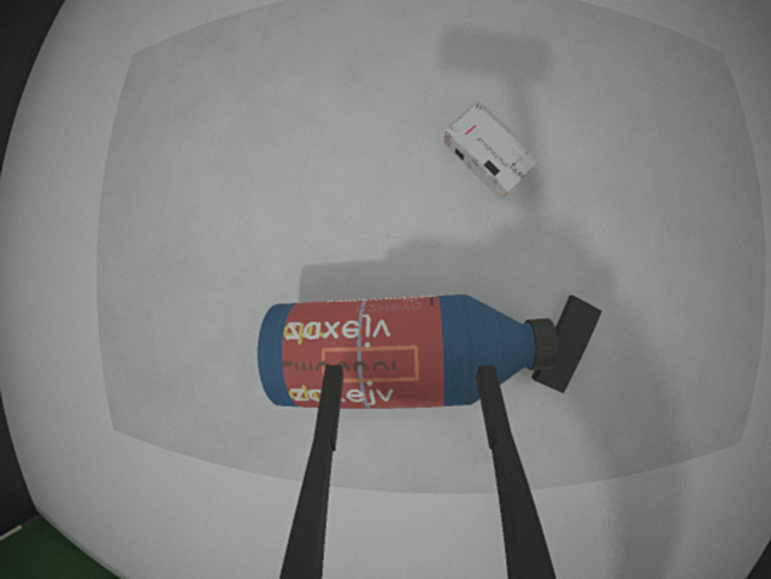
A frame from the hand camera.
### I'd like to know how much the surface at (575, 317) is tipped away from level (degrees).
0°.

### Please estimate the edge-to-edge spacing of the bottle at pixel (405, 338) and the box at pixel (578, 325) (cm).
1.4 cm.

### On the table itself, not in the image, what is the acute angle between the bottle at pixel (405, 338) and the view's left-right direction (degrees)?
3°.

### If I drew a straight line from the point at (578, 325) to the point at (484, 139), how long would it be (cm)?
13.6 cm.

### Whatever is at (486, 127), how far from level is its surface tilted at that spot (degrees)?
0°.

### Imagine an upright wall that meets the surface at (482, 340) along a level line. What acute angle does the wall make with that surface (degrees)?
54°.

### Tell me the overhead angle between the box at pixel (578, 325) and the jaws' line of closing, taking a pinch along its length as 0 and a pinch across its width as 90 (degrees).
66°.

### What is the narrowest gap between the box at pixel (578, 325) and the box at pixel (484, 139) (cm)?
8.0 cm.

